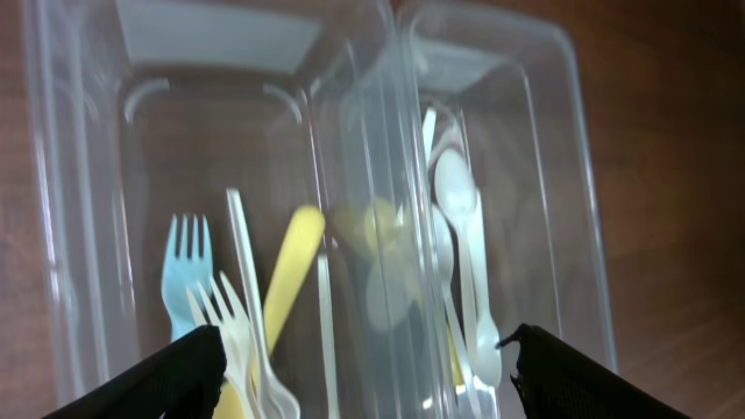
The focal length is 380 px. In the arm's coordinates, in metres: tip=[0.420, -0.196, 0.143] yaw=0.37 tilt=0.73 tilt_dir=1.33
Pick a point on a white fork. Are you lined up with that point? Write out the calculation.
White fork: pixel (224, 317)
Where the gripper would land if it went straight down: (255, 292)
Offset right in the image ~ -0.017 m
Offset up in the image ~ -0.014 m
Image right, in the arm's axes = (cos(yaw), sin(yaw)) = (cos(0.37), sin(0.37)) = (0.932, 0.362)
Image up, in the arm's axes = (-sin(yaw), cos(yaw)) = (-0.362, 0.932)
Move = offset right * image right + offset up * image up = -0.017 * (0.932, 0.362) + (-0.014) * (-0.362, 0.932) = (-0.011, -0.019) m
Goal = tip + move = (0.420, -0.196) + (-0.011, -0.019) = (0.409, -0.215) m
Length of the move = sqrt((-0.011)**2 + (-0.019)**2) = 0.022 m
Lined up (within 0.02 m)? 0.022 >= 0.02, so no
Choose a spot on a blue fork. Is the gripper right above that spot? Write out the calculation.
Blue fork: pixel (184, 270)
Where the gripper would land if it went straight down: (255, 292)
Offset right in the image ~ -0.040 m
Offset up in the image ~ 0.013 m
Image right, in the arm's axes = (cos(yaw), sin(yaw)) = (cos(0.37), sin(0.37)) = (0.932, 0.362)
Image up, in the arm's axes = (-sin(yaw), cos(yaw)) = (-0.362, 0.932)
Move = offset right * image right + offset up * image up = -0.040 * (0.932, 0.362) + 0.013 * (-0.362, 0.932) = (-0.042, -0.002) m
Goal = tip + move = (0.420, -0.196) + (-0.042, -0.002) = (0.378, -0.198) m
Length of the move = sqrt((-0.042)**2 + (-0.002)**2) = 0.042 m
Lined up (within 0.02 m)? 0.042 >= 0.02, so no
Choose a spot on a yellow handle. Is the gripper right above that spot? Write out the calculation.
Yellow handle: pixel (291, 270)
Where the gripper would land if it went straight down: (255, 292)
Offset right in the image ~ 0.021 m
Offset up in the image ~ 0.013 m
Image right, in the arm's axes = (cos(yaw), sin(yaw)) = (cos(0.37), sin(0.37)) = (0.932, 0.362)
Image up, in the arm's axes = (-sin(yaw), cos(yaw)) = (-0.362, 0.932)
Move = offset right * image right + offset up * image up = 0.021 * (0.932, 0.362) + 0.013 * (-0.362, 0.932) = (0.015, 0.020) m
Goal = tip + move = (0.420, -0.196) + (0.015, 0.020) = (0.435, -0.176) m
Length of the move = sqrt(0.015**2 + 0.020**2) = 0.025 m
Lined up (within 0.02 m)? 0.025 >= 0.02, so no
